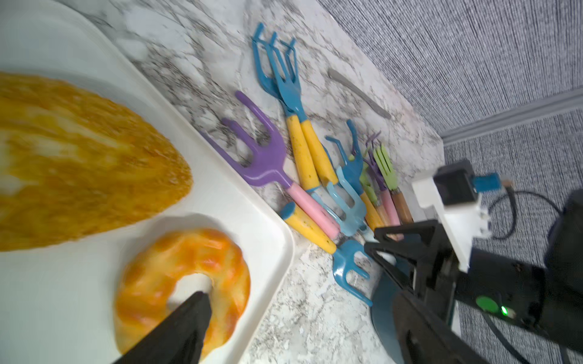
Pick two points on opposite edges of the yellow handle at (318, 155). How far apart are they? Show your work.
True size ≈ 9.2 cm
Endpoints: (303, 121), (330, 181)
Size in the image = √((330 − 303)² + (181 − 121)²) = 66 px
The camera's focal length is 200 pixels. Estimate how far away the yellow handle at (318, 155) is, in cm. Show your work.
Distance from the camera = focal length × true size ÷ size in the image = 200 × 9.2 ÷ 66 = 27.9 cm
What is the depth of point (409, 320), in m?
0.074
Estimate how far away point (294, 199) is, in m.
0.274
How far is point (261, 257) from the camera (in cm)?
24.2
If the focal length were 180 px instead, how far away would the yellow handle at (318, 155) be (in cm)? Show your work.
Distance from the camera = focal length × true size ÷ size in the image = 180 × 9.2 ÷ 66 = 25.1 cm
